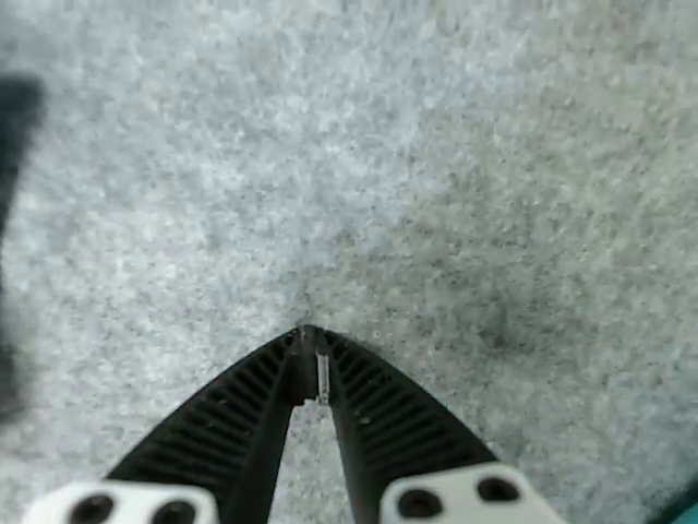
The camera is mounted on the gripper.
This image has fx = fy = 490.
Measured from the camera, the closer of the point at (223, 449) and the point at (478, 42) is the point at (223, 449).
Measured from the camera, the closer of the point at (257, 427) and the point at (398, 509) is the point at (398, 509).
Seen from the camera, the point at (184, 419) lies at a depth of 9 cm.
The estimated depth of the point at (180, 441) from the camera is 9 cm.
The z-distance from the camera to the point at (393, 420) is 9 cm.
